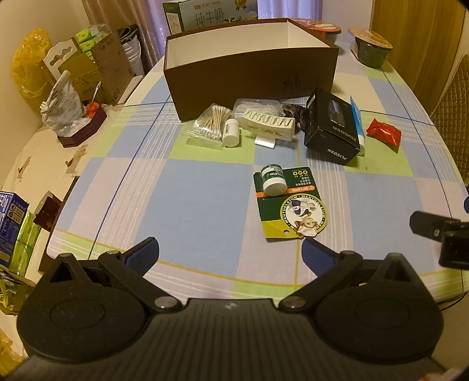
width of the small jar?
around 0.030 meters

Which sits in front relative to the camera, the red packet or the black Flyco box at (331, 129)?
the black Flyco box

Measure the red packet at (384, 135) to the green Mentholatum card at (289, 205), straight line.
around 0.246 meters

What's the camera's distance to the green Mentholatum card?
around 0.289 meters

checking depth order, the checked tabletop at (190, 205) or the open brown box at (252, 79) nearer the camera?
the checked tabletop

